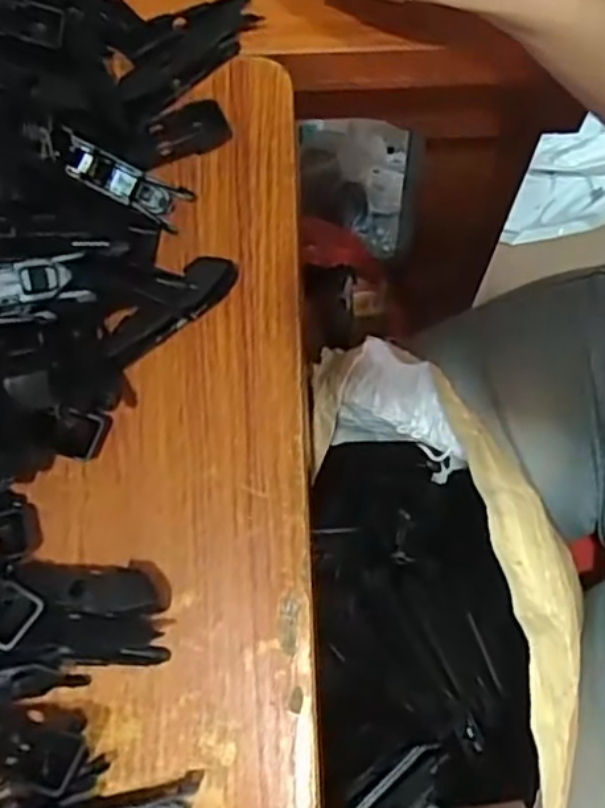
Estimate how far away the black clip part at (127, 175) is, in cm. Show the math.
Edge pixels: (50, 143), (175, 210)
Actual size ≈ 6.2 cm
Apparent size = √((175 − 50)² + (210 − 143)²) = 142 px
Focal length ≈ 750 px
Distance = focal length × actual size ÷ apparent size = 750 × 6.2 ÷ 142 = 32.7 cm
